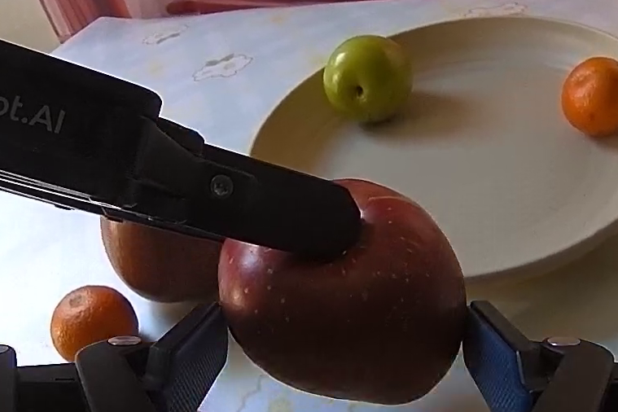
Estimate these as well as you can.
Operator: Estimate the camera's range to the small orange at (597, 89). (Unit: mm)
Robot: ~245 millimetres
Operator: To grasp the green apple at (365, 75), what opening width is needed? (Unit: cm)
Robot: ~4.4 centimetres
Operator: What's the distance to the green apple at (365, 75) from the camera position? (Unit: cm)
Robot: ~29.6 centimetres
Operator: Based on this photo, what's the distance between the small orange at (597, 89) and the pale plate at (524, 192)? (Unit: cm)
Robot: ~5.5 centimetres
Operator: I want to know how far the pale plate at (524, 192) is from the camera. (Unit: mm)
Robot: ~250 millimetres
